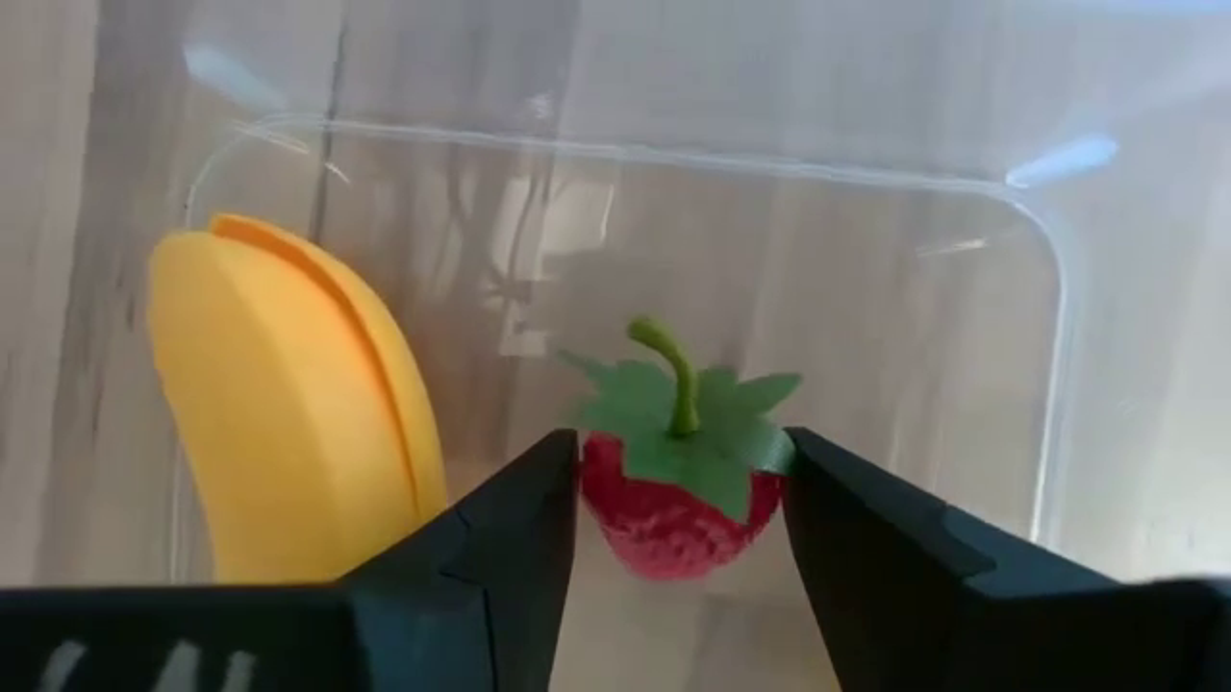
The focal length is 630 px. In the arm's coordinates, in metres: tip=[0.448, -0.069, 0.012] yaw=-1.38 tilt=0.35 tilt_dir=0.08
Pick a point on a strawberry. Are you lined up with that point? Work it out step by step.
Strawberry: at (679, 479)
Where the gripper would land: (681, 454)
Error right in the picture ≈ -0.002 m
Error up in the picture ≈ -0.001 m
Picture right, in the arm's axes = (cos(yaw), sin(yaw)) = (cos(-1.38), sin(-1.38)) = (0.190, -0.982)
Picture up, in the arm's axes = (-sin(yaw), cos(yaw)) = (0.982, 0.190)
Move = error right × picture right + error up × picture up = -0.002 × (0.190, -0.982) + (-0.001) × (0.982, 0.190) = (-0.001, 0.002) m
Goal = tip + move = (0.448, -0.069) + (-0.001, 0.002) = (0.447, -0.067) m
Distance to move = √((-0.001)² + 0.002²) = 0.002 m
Lined up (within 0.02 m)? 0.002 < 0.02, so yes
